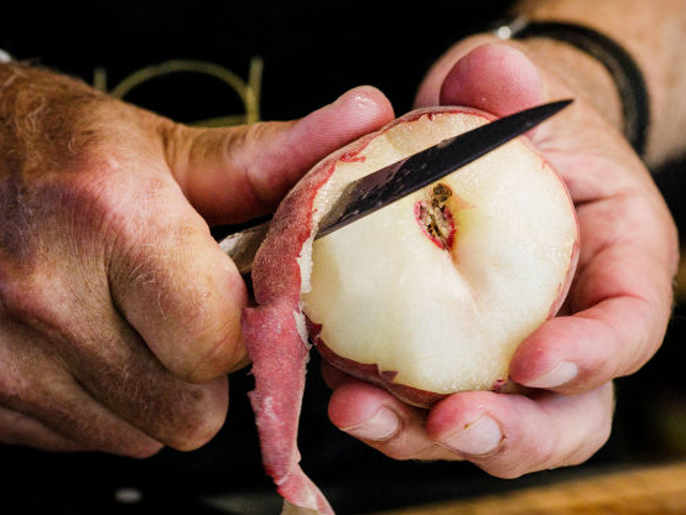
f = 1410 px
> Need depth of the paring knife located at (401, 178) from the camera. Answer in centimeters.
37.5 centimeters
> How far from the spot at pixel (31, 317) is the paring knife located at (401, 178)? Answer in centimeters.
12.4 centimeters
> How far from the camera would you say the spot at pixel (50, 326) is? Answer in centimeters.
41.9 centimeters
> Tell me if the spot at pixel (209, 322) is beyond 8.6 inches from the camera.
Yes
